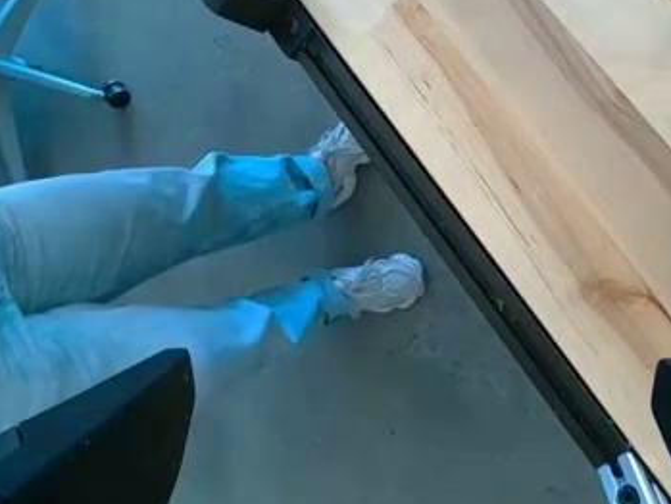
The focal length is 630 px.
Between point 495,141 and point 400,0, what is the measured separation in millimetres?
93

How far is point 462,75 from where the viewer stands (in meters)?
0.32

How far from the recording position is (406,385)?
4.136ft

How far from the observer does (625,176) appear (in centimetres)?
27.9

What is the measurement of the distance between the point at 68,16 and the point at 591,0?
182.0cm

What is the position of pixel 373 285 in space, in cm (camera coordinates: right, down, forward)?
(7.6, 6.5, 119.3)

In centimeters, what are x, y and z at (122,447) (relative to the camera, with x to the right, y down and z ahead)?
(-2.8, 2.6, 8.3)

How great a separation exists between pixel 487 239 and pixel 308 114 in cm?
110.7

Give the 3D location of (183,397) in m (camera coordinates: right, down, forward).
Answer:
(-0.025, 0.024, 0.103)

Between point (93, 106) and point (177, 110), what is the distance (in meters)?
0.33

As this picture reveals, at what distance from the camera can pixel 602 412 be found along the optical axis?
29.1 centimetres

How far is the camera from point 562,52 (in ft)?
0.96

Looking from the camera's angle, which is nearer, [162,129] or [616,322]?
[616,322]

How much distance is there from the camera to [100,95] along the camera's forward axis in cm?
167.7

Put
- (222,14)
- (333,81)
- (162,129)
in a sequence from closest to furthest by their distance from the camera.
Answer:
(222,14)
(333,81)
(162,129)

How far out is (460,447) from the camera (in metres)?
1.20

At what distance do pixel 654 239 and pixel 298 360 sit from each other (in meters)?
1.18

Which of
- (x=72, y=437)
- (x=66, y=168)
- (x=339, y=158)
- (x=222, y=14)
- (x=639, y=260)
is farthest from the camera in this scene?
(x=66, y=168)

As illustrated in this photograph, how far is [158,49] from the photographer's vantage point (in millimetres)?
1619

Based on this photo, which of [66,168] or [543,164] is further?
[66,168]

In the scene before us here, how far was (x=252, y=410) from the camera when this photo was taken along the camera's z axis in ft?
4.88

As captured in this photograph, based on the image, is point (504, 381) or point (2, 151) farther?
point (2, 151)

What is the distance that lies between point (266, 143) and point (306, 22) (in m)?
1.09
